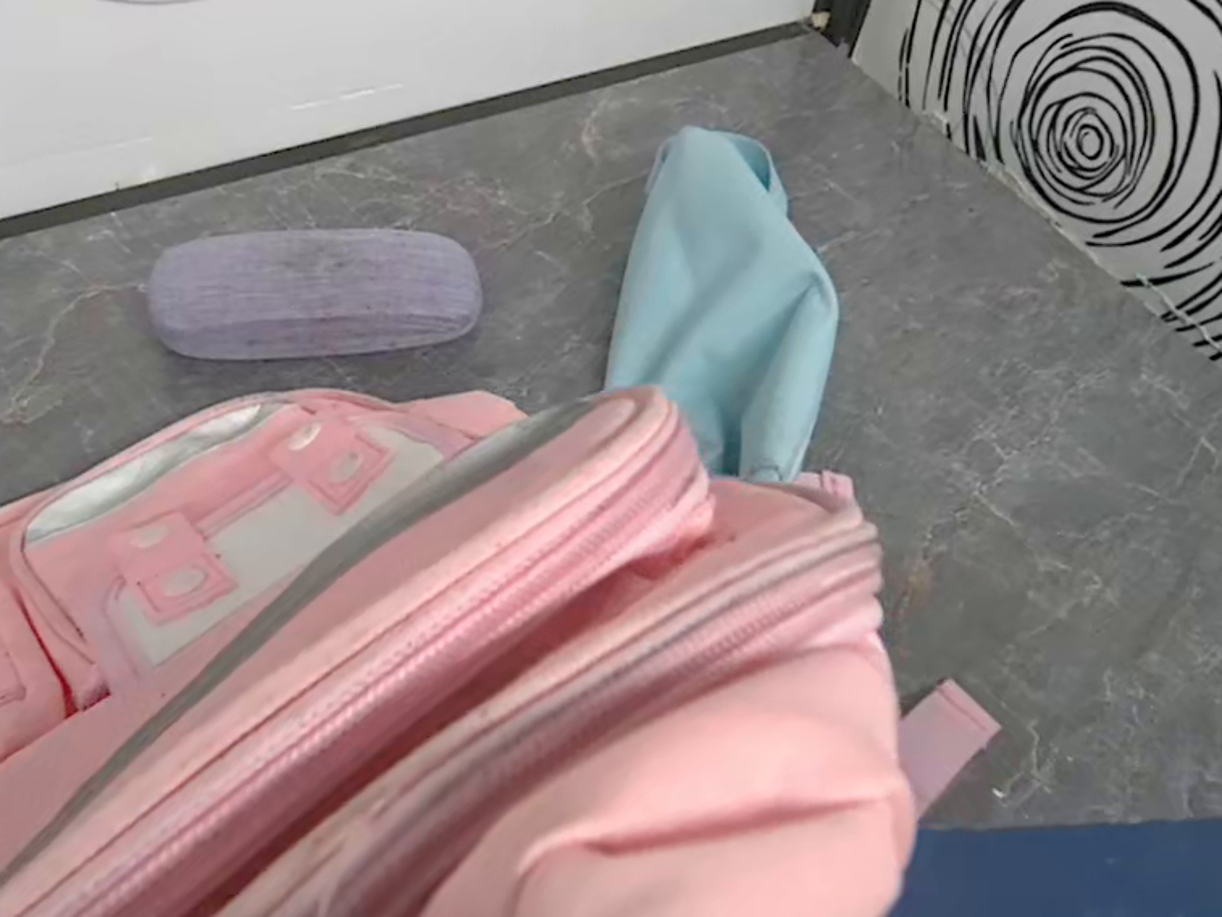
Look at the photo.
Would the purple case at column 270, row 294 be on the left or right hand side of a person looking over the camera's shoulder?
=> left
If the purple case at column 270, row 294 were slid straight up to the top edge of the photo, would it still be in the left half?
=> yes
